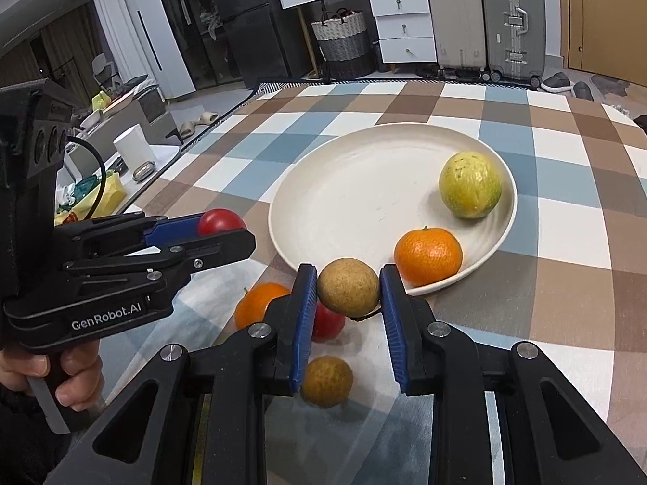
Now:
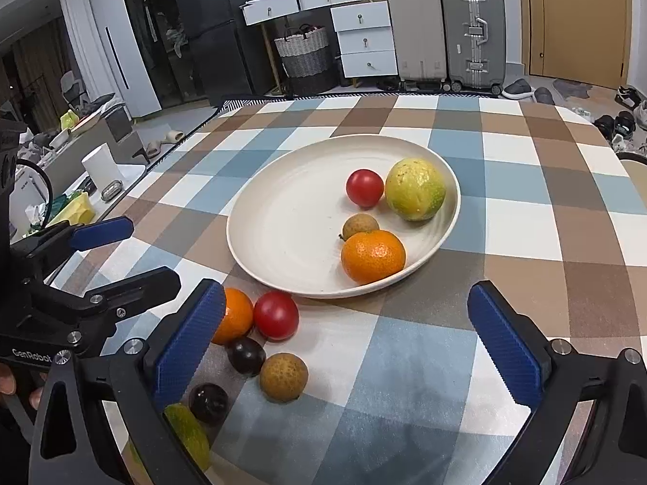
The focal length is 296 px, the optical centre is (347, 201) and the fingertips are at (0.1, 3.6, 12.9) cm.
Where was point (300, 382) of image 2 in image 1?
[345, 389]
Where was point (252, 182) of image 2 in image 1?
[295, 168]
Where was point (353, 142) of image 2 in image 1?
[402, 130]
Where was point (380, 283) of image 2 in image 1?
[437, 285]
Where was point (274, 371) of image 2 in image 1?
[318, 376]
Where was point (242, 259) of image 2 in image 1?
[284, 250]
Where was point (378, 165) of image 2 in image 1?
[430, 156]
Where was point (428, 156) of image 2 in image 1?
[483, 150]
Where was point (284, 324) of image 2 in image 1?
[329, 324]
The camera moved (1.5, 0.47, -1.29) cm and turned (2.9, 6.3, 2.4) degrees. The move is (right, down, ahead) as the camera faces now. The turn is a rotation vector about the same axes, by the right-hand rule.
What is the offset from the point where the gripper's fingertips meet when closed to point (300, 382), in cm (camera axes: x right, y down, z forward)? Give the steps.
Same point in image 1: (345, 389)
Lens distortion: significant, but it mostly cancels in the depth
With the camera's turn undone = (345, 389) rotated by (-2.9, -6.3, -2.4) degrees = (320, 412)
Disparity in y = 412 − 382 = 30 px
Pixels from centre = 412 − 201 = 211 px
Depth = (focal length × move down − pixels from centre × move ahead) ÷ disparity = (296 × 0.47 − 211 × (-1.29)) ÷ 30 = (139.12 − (-272.19)) ÷ 30 = 411.31 ÷ 30 = 13.7 cm
Right of the camera ≈ -2.5 cm
Down from the camera ≈ 9.8 cm
Offset = (right, down, depth) − fingertips = (-2.5, 9.8, 13.7) − (0.1, 3.6, 12.9) = (-2.6, 6.2, 0.8) cm
Would the fingertips close on that exact spot? no
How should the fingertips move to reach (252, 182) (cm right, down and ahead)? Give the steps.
Same point in image 1: (295, 168)
Lens distortion: small
With the camera's turn undone = (295, 168) rotated by (-2.9, -6.3, -2.4) degrees = (260, 185)
Disparity in x = 260 − 252 = 8 px, too small to triangulate
Depth ≈ 28.3 cm
Right of the camera ≈ -9.4 cm
Down from the camera ≈ -1.9 cm
Offset = (right, down, depth) − fingertips = (-9.4, -1.9, 28.3) − (0.1, 3.6, 12.9) = (-9.5, -5.5, 15.4) cm
Would the fingertips close on that exact spot? no
